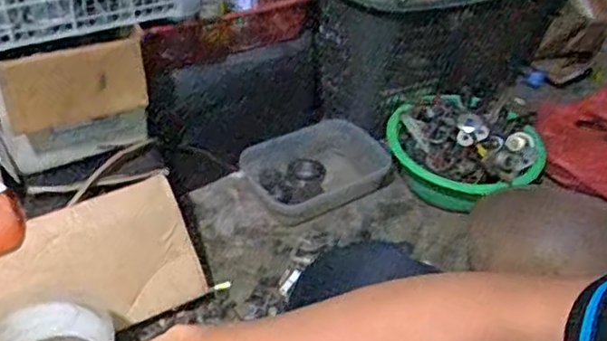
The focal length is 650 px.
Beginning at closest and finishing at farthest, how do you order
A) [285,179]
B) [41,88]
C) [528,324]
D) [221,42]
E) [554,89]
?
[528,324] → [41,88] → [221,42] → [285,179] → [554,89]

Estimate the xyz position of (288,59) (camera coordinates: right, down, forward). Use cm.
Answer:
(-2.7, -20.0, 116.9)

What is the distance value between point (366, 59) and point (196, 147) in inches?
13.63

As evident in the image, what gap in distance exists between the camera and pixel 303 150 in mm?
1169

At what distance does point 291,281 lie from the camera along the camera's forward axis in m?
0.983

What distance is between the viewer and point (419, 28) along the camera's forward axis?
1.087 m

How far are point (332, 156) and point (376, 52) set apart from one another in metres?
0.202

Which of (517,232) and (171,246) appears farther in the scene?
(517,232)

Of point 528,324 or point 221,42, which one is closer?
point 528,324

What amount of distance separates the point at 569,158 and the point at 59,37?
85.6cm

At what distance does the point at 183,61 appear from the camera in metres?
1.060

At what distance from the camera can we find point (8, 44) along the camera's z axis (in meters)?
0.800

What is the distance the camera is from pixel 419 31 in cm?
109.6

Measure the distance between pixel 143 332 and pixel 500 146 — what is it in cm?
63.0

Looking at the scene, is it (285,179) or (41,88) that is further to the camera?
(285,179)

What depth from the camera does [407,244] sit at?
1067mm

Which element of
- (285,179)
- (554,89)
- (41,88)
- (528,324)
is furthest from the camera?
(554,89)

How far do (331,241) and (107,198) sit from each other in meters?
0.349

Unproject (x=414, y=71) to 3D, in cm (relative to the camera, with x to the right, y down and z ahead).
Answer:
(21.1, -19.0, 123.2)

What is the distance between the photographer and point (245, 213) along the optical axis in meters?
1.104

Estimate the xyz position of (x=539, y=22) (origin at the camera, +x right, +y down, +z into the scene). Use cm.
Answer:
(44.2, -27.8, 120.8)

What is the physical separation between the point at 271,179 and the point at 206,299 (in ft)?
0.897

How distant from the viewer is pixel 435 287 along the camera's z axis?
39.7 cm
